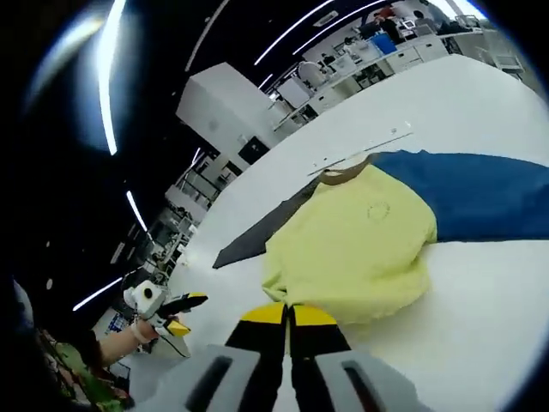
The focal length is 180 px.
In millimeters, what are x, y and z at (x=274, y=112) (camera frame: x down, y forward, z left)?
(-1550, 2275, 160)

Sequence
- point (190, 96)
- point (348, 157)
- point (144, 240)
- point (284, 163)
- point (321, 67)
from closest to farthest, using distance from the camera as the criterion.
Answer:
point (348, 157), point (284, 163), point (190, 96), point (321, 67), point (144, 240)

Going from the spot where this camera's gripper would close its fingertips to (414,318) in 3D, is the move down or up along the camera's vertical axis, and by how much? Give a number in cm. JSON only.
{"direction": "down", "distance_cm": 3.4}

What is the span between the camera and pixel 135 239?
4.465 metres

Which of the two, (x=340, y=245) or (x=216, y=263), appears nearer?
(x=340, y=245)

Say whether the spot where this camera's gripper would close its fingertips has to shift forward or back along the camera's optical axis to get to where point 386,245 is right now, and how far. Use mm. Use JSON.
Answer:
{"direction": "forward", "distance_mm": 43}

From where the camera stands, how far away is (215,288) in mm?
467

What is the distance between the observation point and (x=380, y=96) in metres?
0.472

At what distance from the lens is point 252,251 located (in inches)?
17.20

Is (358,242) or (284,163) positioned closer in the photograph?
(358,242)

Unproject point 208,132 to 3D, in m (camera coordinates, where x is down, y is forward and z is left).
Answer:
(-1.610, 2.852, 1.426)

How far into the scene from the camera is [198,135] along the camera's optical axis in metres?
3.082

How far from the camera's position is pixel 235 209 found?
86.6 centimetres

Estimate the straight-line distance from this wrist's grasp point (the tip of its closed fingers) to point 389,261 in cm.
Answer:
9.4

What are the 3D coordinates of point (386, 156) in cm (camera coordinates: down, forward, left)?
(-10.8, 26.3, -17.4)

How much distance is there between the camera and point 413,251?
0.141 meters

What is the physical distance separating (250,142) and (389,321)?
2.822 m

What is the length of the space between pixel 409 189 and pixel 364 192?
78mm

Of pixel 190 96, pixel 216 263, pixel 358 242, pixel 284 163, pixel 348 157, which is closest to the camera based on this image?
pixel 358 242

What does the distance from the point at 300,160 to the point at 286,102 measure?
7.173ft

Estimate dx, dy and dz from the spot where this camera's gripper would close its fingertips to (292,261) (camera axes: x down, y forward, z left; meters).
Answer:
(0.007, 0.139, 0.000)

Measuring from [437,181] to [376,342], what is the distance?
0.666 ft

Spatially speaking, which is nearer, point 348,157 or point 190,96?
point 348,157

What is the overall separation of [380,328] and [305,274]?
115 millimetres

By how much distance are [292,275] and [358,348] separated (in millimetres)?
129

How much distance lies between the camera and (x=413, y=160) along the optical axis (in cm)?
21.9

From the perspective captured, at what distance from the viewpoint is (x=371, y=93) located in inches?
21.64
